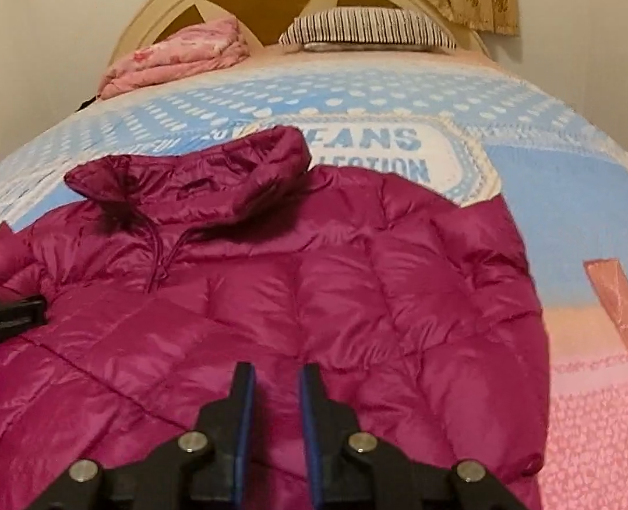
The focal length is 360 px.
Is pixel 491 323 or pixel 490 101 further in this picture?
pixel 490 101

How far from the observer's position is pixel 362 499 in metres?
0.063

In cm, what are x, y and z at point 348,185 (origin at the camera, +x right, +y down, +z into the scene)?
(2.7, -5.4, 27.1)

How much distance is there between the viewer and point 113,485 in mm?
57

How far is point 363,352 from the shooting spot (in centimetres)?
15.5

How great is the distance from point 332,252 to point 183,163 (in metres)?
0.211

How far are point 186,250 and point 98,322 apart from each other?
0.082 meters

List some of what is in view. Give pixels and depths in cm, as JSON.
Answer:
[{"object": "folded pink quilt", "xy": [179, 56], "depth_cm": 107.6}, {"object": "magenta quilted puffer jacket", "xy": [283, 306], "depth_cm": 18.1}, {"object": "striped pillow", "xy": [371, 29], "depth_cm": 108.8}]

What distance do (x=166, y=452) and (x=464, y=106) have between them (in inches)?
24.67

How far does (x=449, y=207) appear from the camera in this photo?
0.796 feet

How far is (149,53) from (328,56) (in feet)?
2.177

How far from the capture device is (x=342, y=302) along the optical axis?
0.177m

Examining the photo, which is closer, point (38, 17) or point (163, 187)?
point (163, 187)

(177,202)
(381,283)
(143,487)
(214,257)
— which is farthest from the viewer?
(177,202)

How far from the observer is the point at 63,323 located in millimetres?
175

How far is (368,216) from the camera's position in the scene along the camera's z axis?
0.779 feet

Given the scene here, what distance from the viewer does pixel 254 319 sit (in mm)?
172

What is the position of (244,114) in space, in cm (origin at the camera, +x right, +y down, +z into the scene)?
(-10.9, -23.2, 54.7)
